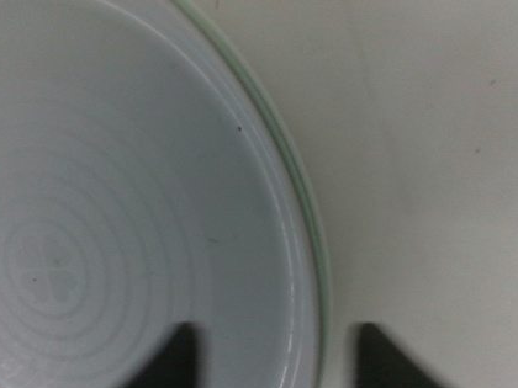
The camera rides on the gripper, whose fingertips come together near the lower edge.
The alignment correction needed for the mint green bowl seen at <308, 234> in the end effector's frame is 1.2 centimeters to the right and 1.7 centimeters up.
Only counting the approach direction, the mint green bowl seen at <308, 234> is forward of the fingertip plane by 3.9 centimeters.
